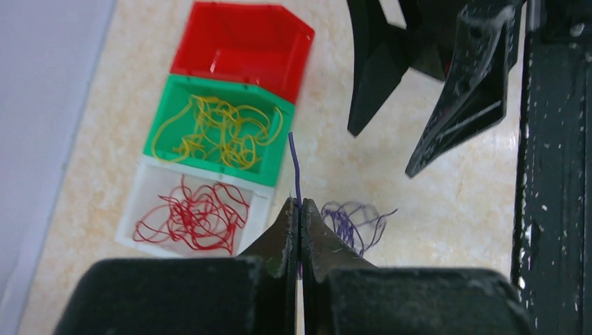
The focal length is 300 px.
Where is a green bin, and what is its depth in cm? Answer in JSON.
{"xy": [272, 165], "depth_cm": 41.2}
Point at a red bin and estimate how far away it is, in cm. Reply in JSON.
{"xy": [241, 59], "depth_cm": 49.7}
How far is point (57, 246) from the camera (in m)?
0.505
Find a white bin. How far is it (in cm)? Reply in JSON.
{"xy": [149, 174], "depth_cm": 41.2}
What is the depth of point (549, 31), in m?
0.392
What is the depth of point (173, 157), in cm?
39.7
